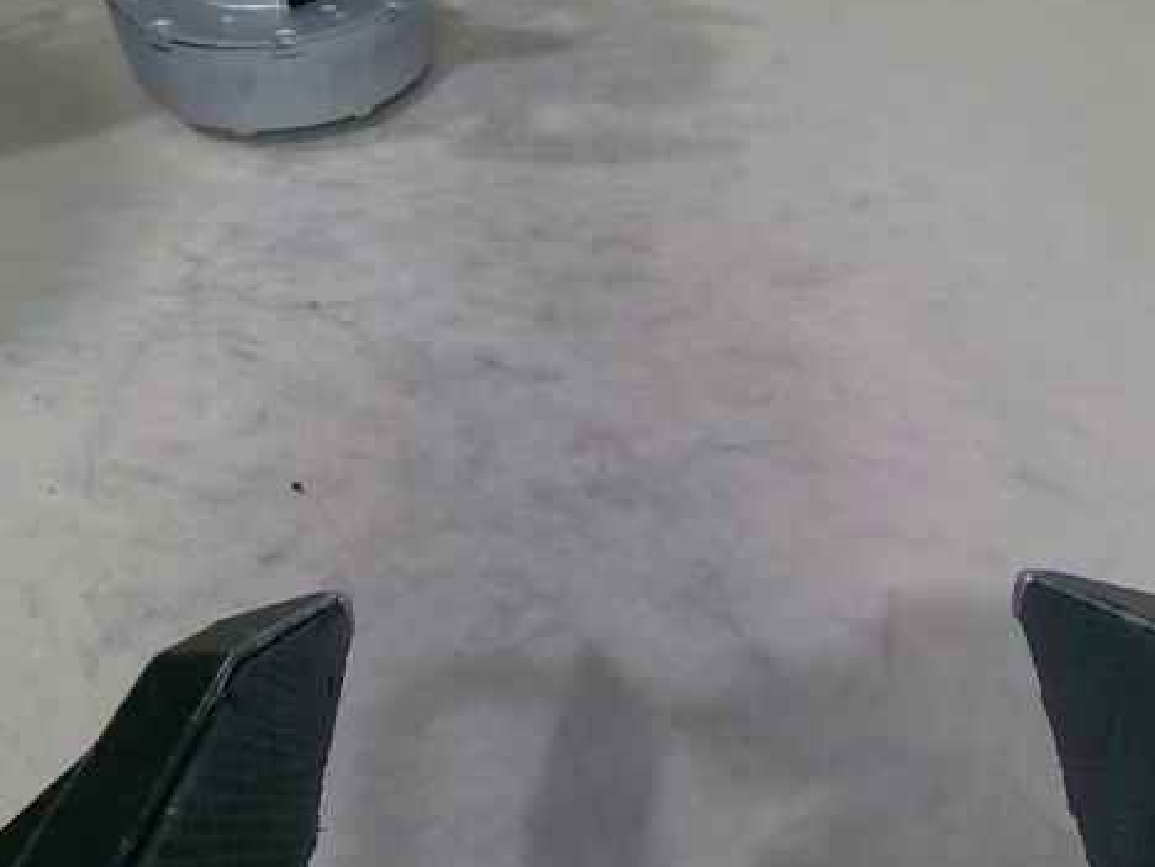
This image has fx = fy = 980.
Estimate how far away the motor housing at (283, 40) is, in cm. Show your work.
Physical size ≈ 8.9 cm
Opposite edges: (119, 40), (430, 40)
Size in the image = 430 - 119 = 311 px
Distance from the camera = focal length * physical size / size in the image = 980 * 8.9 / 311 = 28.0 cm
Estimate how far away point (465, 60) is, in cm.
31.4
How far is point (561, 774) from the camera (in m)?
0.167
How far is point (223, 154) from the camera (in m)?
0.282
